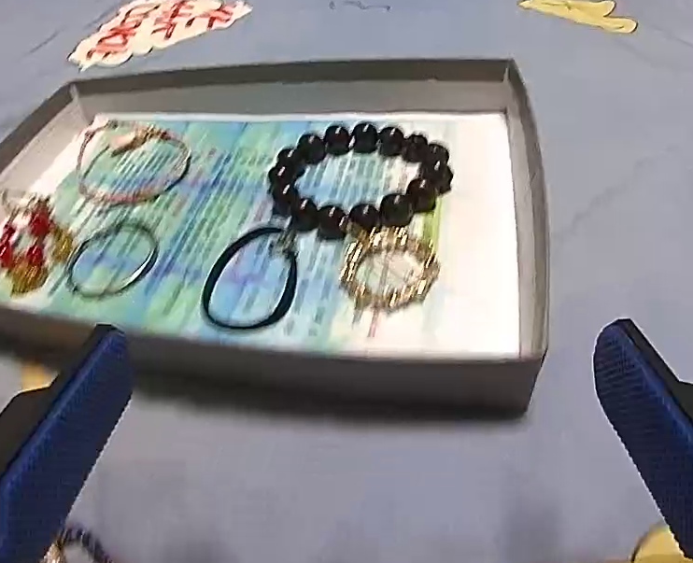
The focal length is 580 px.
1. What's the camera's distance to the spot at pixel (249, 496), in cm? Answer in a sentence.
The camera is 18.5 cm from the spot at pixel (249, 496).
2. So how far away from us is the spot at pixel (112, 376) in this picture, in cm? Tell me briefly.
Roughly 10.1 cm from the viewpoint.
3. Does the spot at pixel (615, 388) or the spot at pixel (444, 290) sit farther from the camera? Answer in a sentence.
My answer is the spot at pixel (444, 290).
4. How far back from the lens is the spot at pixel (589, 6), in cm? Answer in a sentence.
The depth is 40.7 cm.
